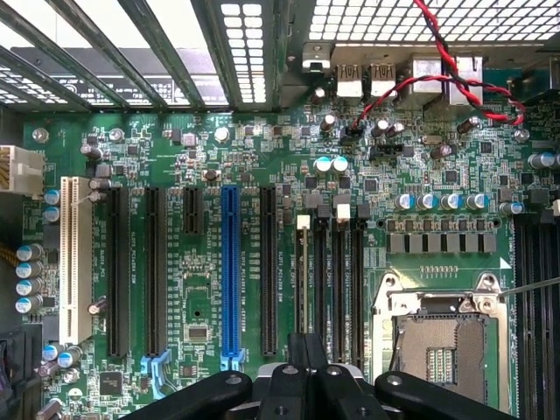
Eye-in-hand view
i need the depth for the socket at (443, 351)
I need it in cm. Roughly 19.1 centimetres.
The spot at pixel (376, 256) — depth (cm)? Roughly 19.3 centimetres.
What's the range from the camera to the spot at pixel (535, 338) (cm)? Roughly 19.2 centimetres.
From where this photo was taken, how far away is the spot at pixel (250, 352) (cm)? Roughly 19.0 centimetres.
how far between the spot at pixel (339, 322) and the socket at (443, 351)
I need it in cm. Roughly 6.1 centimetres.
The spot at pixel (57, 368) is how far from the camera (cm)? Roughly 18.3 centimetres.
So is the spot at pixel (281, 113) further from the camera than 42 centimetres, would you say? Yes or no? No.
